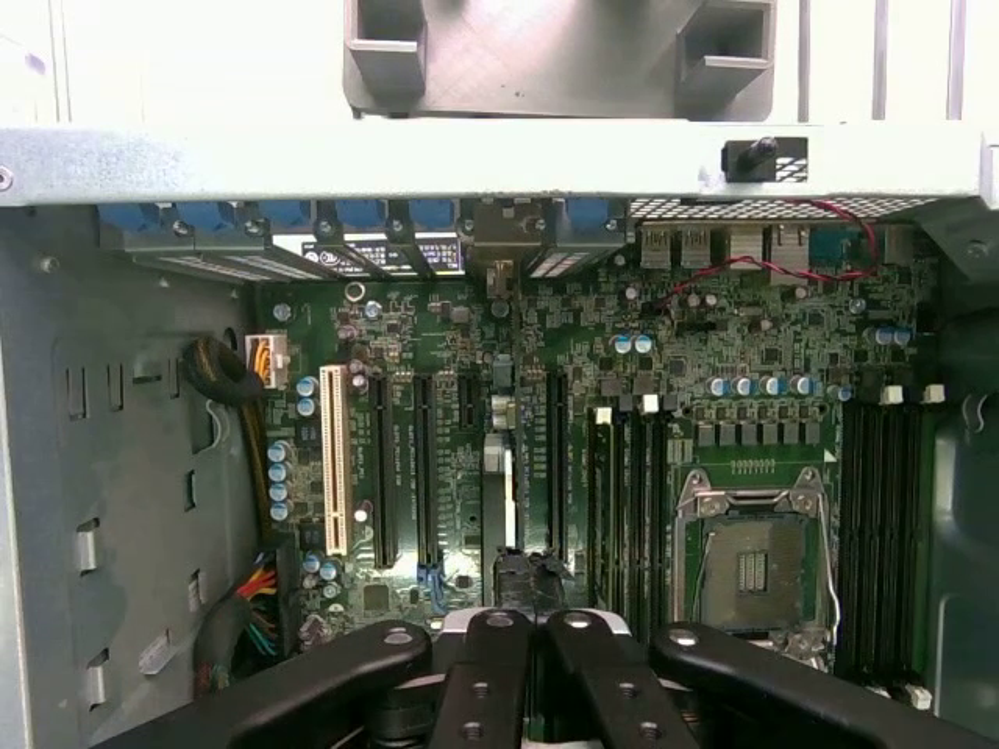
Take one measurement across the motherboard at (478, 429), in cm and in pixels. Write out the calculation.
Actual size ~ 28.4 cm
Endpoints: (265, 416), (861, 453)
Size in pixels = sqrt((861 - 265)**2 + (453 - 416)**2) = 597 px
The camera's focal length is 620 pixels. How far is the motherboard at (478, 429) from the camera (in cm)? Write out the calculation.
Distance from the camera = focal length * actual size / size in pixels = 620 * 28.4 / 597 = 29.5 cm
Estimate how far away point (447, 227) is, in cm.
17.2
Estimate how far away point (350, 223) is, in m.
0.167
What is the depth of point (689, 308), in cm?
28.7
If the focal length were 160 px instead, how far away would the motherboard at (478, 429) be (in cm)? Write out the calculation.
Distance from the camera = focal length * actual size / size in pixels = 160 * 28.4 / 597 = 7.6 cm
